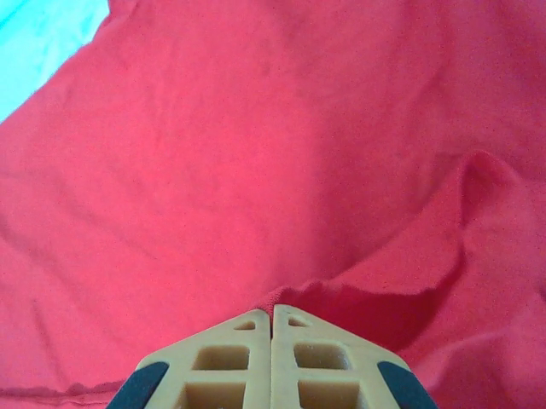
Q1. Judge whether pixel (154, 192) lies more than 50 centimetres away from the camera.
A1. No

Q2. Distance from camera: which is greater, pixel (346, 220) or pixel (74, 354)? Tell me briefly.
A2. That's pixel (74, 354).

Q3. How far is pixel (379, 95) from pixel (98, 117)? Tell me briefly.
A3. 22.9 centimetres or so.

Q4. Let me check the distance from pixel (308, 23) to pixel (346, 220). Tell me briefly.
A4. Straight line: 12.5 centimetres.

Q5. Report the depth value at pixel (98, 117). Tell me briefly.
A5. Roughly 28.5 centimetres.

